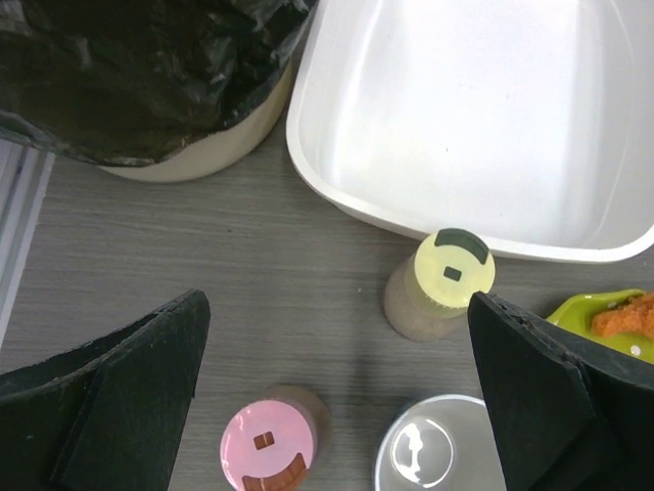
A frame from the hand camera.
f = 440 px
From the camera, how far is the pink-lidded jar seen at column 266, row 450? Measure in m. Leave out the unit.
0.22
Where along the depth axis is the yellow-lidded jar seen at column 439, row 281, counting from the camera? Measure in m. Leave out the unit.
0.24
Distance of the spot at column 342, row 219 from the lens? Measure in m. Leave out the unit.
0.37
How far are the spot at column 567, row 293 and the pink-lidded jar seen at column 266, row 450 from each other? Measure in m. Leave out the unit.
0.27
